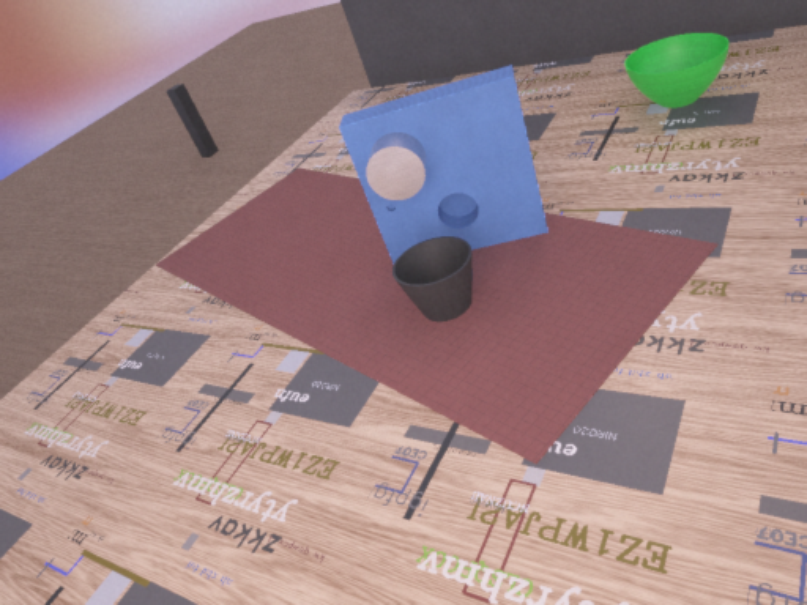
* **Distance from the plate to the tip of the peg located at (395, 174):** 2.8 centimetres
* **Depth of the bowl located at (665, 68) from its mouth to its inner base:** 4.6 centimetres
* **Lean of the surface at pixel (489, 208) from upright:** 0°
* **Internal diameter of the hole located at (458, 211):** 3.5 centimetres
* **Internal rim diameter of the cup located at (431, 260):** 6.1 centimetres
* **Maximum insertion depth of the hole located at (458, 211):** 2.1 centimetres
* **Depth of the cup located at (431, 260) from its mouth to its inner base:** 3.9 centimetres
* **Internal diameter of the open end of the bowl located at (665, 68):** 9.6 centimetres
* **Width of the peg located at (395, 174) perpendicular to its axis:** 4.7 centimetres
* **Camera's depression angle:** 35°
